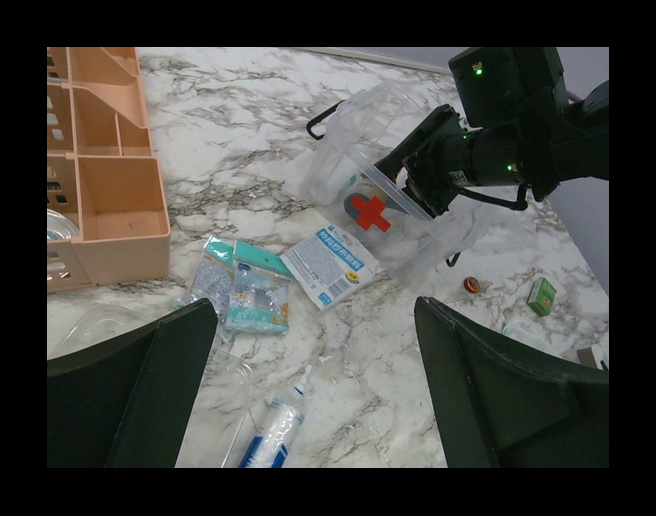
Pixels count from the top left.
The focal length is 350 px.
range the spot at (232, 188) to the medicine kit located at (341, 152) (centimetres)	14.9
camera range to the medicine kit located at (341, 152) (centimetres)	38.2
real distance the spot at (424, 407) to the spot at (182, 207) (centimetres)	36.9
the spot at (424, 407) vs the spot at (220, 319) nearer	spot at (220, 319)
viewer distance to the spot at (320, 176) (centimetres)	43.6
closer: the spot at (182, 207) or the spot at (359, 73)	spot at (182, 207)
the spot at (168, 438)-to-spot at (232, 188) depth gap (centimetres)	33.0
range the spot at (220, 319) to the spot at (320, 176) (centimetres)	21.4
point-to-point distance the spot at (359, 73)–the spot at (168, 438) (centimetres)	70.5
